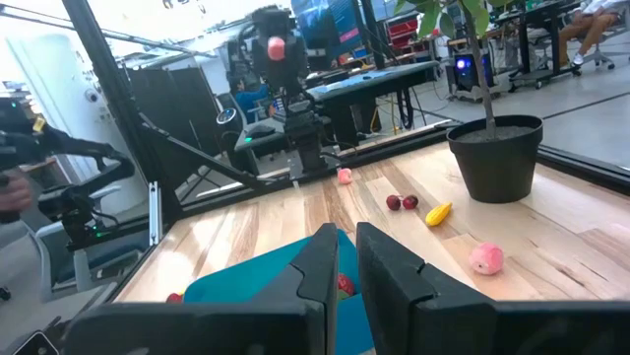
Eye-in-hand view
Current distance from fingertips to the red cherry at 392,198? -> Around 423 mm to the red cherry at 392,198.
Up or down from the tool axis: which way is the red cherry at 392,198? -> Go down.
